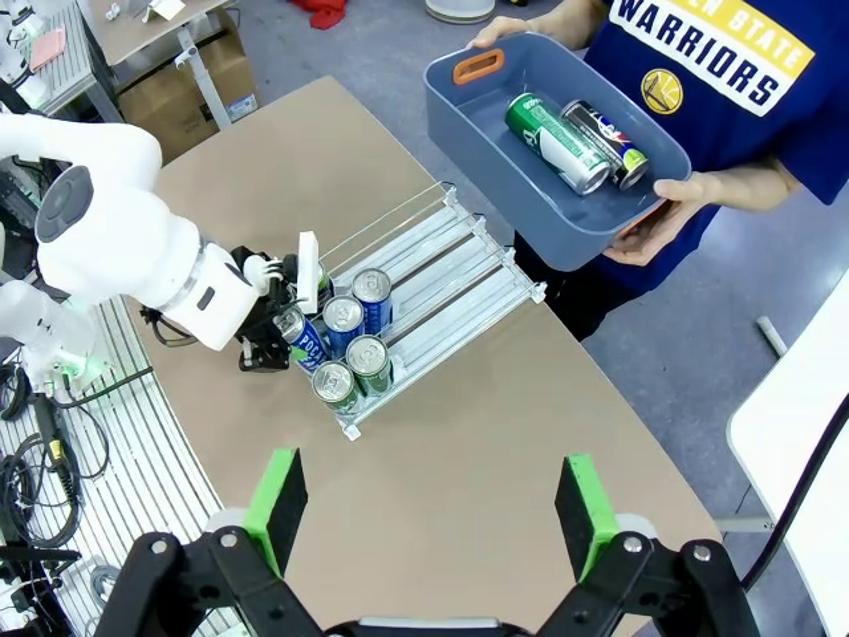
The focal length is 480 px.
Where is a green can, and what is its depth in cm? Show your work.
Pixel: (366, 354)
Endpoints: (354, 373), (389, 355)
Size in the image = sqrt((389 - 354)**2 + (373 - 355)**2) = 39 px
Physical size ~ 4.8 cm
Depth = focal length * physical size / size in the image = 480 * 4.8 / 39 = 59.1 cm
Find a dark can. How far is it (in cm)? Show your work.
Pixel: (342, 311)
Endpoints: (326, 328), (363, 324)
Size in the image = sqrt((363 - 326)**2 + (328 - 324)**2) = 37 px
Physical size ~ 4.7 cm
Depth = focal length * physical size / size in the image = 480 * 4.7 / 37 = 61.0 cm
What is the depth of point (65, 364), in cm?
79.2
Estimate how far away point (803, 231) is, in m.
1.86
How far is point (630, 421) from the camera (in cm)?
68.8
